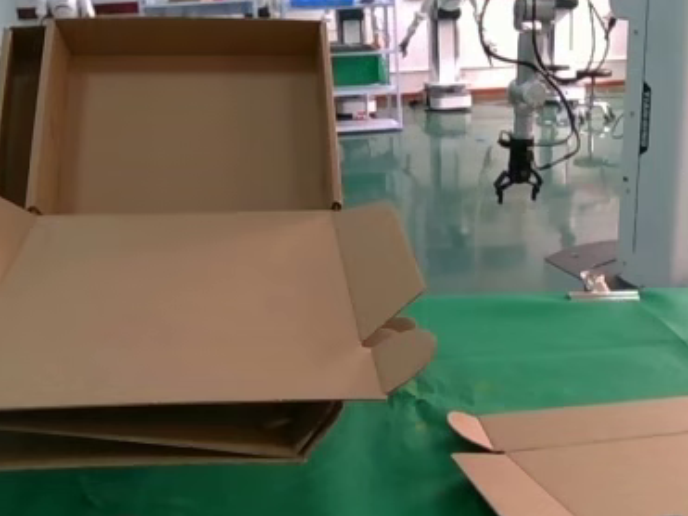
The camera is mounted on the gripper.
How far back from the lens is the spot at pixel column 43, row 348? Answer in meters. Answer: I'd say 0.44m.
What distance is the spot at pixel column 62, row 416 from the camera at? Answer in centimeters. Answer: About 41cm.
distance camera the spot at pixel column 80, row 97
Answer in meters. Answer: The camera is 0.68m from the spot at pixel column 80, row 97.
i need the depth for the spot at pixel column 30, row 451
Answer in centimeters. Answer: 41cm from the camera.
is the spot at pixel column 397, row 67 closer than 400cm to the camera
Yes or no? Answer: No
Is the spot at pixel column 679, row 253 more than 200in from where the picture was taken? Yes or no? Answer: No
